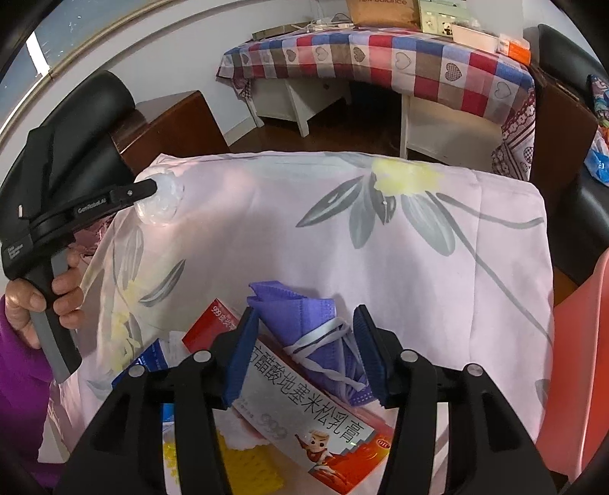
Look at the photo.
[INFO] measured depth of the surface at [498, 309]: 4.4 inches
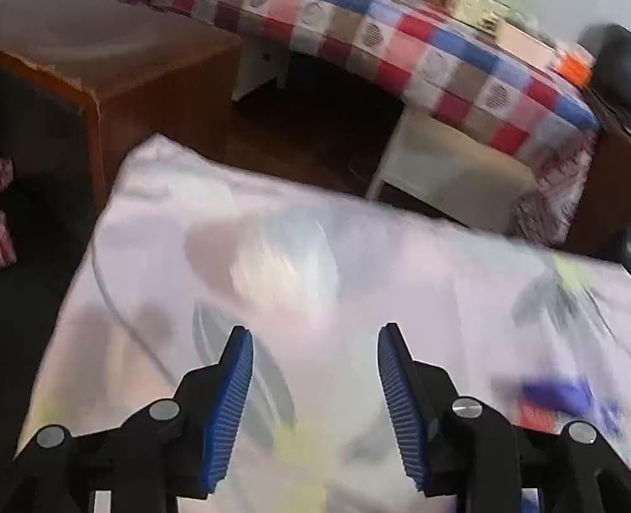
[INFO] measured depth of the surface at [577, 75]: 33.3 inches
